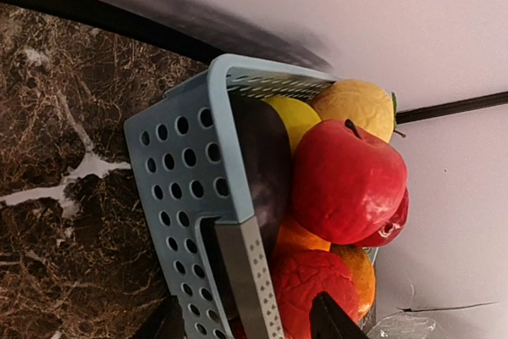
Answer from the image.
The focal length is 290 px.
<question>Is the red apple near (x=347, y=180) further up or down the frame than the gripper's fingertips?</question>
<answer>In the frame, the red apple near (x=347, y=180) appears further up.</answer>
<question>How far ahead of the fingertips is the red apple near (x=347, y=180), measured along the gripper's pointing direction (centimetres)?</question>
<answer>Around 6.2 cm forward.</answer>
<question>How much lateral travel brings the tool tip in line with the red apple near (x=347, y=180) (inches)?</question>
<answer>I'd say 2.0 in right.</answer>
